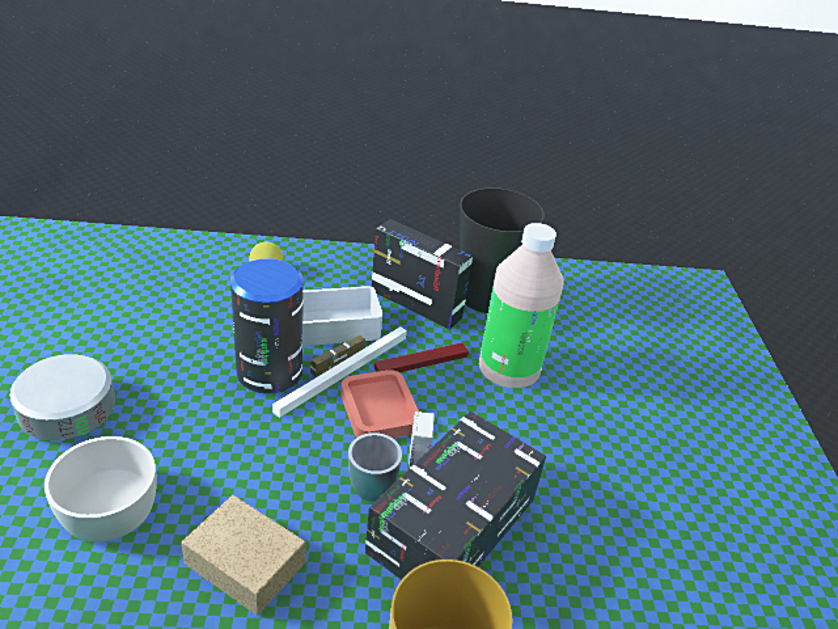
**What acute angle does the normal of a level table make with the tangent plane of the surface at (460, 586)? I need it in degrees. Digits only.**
1

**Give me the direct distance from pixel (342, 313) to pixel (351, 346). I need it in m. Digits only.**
0.075

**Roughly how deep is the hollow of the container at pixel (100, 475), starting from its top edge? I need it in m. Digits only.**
0.034

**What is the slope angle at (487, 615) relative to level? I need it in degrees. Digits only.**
89

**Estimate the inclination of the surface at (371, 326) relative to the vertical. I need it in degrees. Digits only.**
0

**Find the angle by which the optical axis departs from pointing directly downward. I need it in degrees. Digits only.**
52

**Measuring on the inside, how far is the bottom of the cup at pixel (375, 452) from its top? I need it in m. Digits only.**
0.042

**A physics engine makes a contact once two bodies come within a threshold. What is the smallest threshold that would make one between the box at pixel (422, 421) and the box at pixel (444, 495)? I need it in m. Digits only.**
0.007

